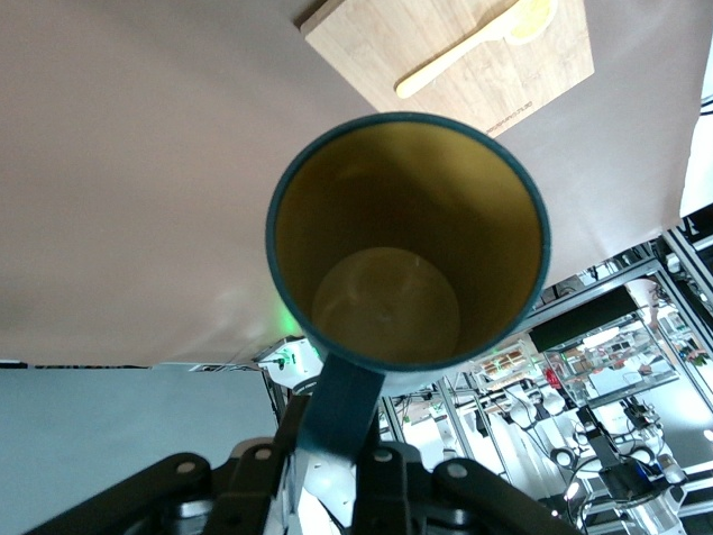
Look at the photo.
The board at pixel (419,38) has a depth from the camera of 43.9 cm.
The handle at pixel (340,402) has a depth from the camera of 11.8 cm.
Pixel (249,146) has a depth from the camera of 51.7 cm.
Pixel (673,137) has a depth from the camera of 83.7 cm.
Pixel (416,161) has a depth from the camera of 13.8 cm.
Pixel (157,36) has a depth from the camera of 37.3 cm.
